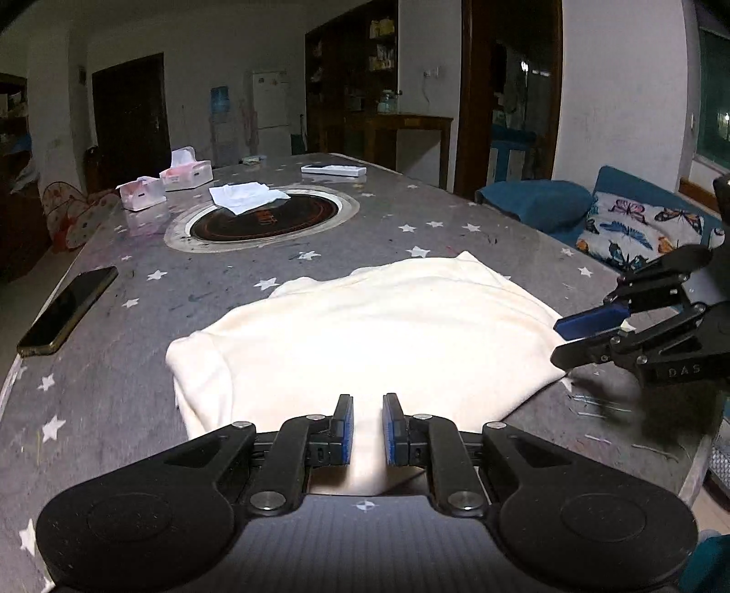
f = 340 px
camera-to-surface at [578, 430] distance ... 17.2 centimeters
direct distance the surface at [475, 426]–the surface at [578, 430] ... 7.8 centimeters
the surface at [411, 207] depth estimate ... 50.6 centimeters
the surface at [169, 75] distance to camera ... 300.2 centimeters
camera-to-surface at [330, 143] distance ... 262.0 centimeters
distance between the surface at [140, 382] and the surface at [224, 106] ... 485.7 centimeters
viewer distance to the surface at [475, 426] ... 16.0 centimeters
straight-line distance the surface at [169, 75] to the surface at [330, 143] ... 287.5 centimeters
